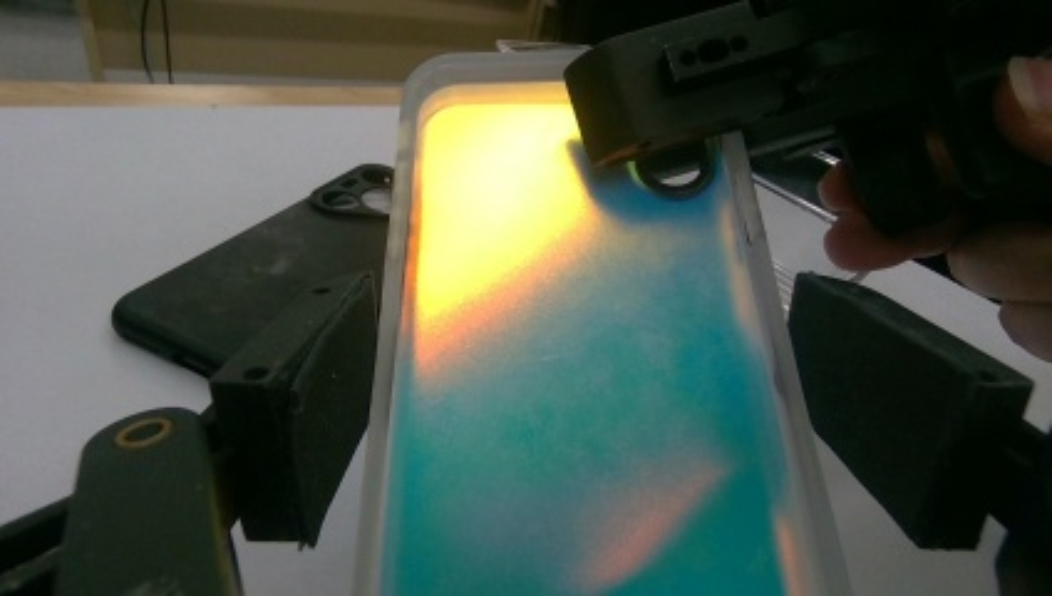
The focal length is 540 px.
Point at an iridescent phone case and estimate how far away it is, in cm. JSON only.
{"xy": [589, 465], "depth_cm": 7.9}
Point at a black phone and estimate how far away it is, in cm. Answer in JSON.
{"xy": [192, 316], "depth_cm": 18.8}
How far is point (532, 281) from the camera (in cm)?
9.1
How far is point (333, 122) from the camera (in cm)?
37.4
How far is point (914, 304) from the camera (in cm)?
34.5
